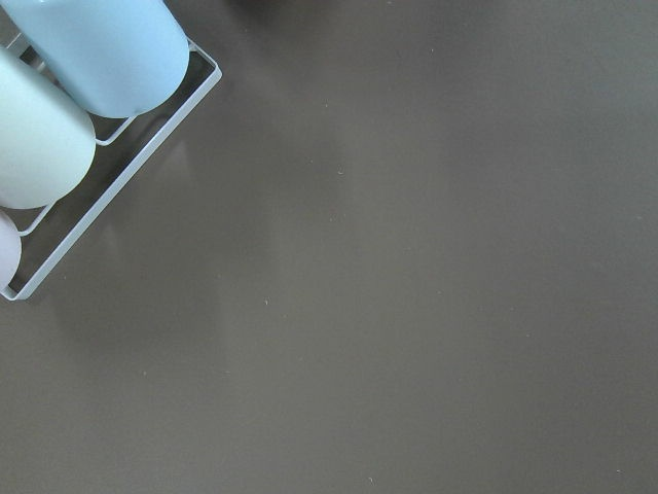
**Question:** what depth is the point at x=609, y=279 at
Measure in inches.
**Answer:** 14.0 inches

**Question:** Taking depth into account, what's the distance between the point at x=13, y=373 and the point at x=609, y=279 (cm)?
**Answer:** 44.6 centimetres

